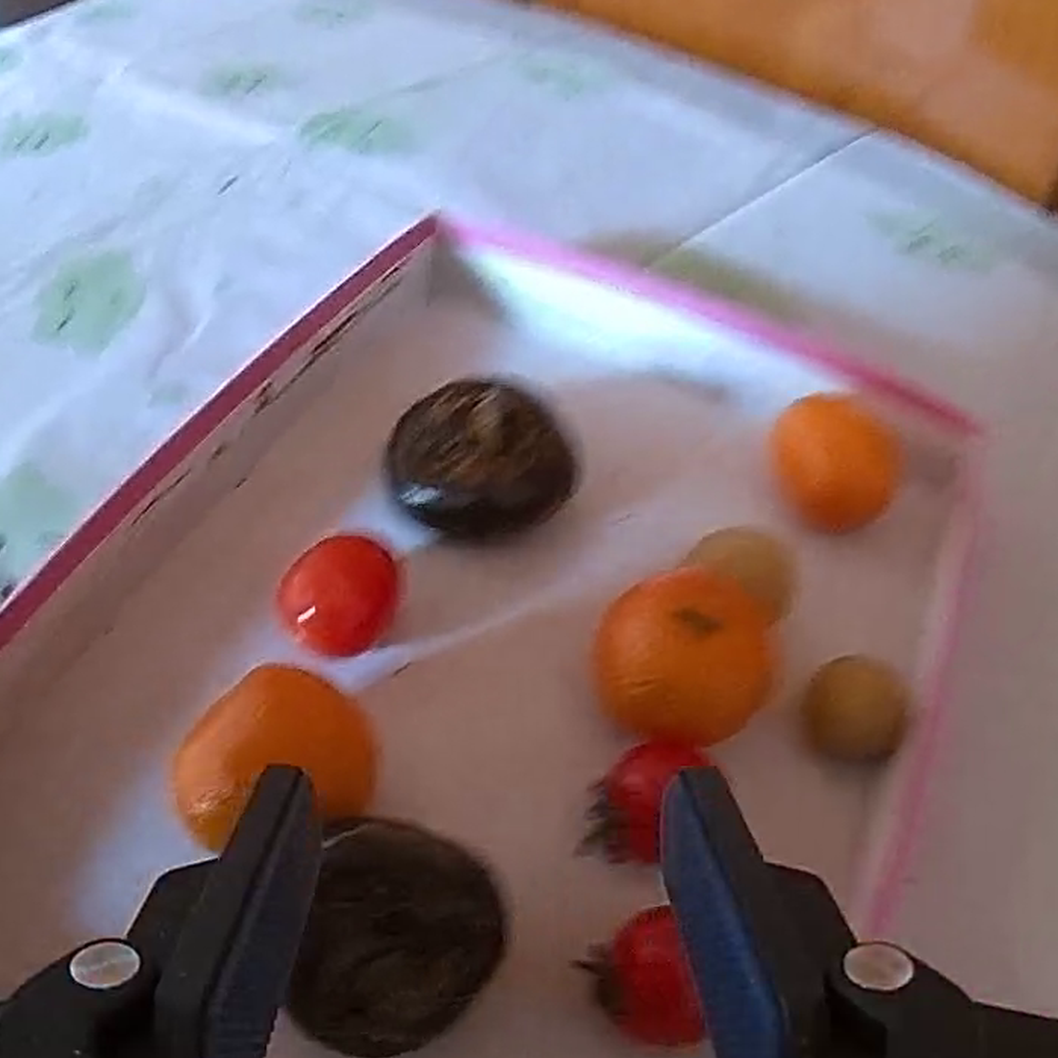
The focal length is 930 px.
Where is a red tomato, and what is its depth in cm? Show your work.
Position in the image: (336, 600)
Edge pixels: (298, 640), (388, 550)
Span in the image = √((388 - 298)² + (640 - 550)²) = 127 px
Actual span ≈ 2.8 cm
Depth = focal length × actual span / span in the image = 930 × 2.8 / 127 = 20.5 cm
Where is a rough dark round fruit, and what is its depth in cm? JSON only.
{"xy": [403, 940], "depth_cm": 14.5}
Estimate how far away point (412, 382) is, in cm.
27.8
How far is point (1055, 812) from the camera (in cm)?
19.9
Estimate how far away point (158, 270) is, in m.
0.325
